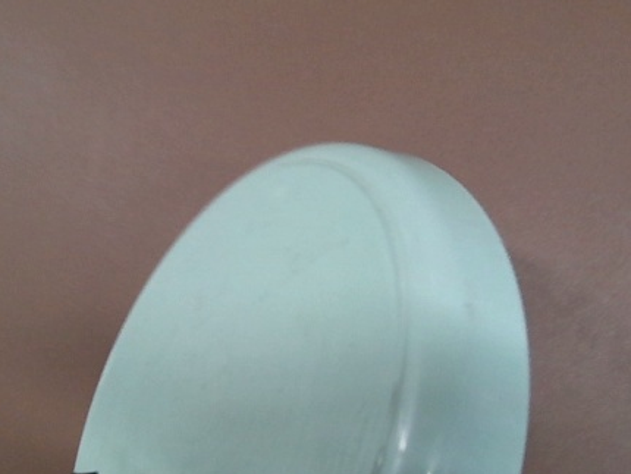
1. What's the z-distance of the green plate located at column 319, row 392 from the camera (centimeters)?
12.6 centimeters
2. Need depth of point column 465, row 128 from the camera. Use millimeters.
239 millimeters
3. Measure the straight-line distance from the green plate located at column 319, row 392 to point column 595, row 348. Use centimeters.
13.2 centimeters
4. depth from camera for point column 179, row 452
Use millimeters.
152 millimeters
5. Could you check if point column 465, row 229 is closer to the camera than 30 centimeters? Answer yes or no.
yes
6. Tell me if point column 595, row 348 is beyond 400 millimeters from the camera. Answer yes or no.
no
